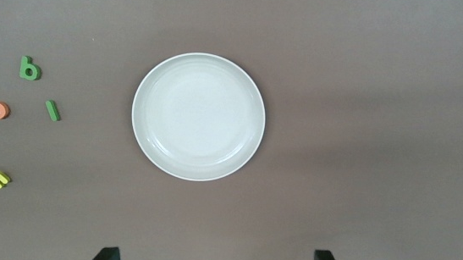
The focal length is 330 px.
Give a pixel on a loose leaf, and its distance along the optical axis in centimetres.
I don't see the loose leaf anywhere in the frame.
